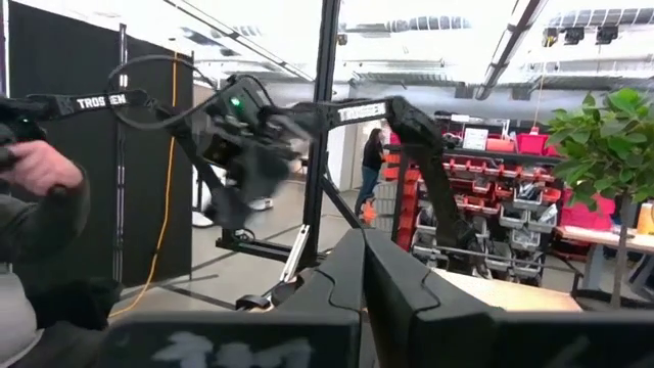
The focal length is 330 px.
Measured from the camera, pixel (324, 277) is 70 millimetres away.
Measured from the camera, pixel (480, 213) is 2097 millimetres away.
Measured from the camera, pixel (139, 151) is 2064 millimetres away.
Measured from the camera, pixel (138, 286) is 2154 millimetres away.
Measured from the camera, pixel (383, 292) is 77 millimetres away.
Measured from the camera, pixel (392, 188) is 2657 millimetres away.
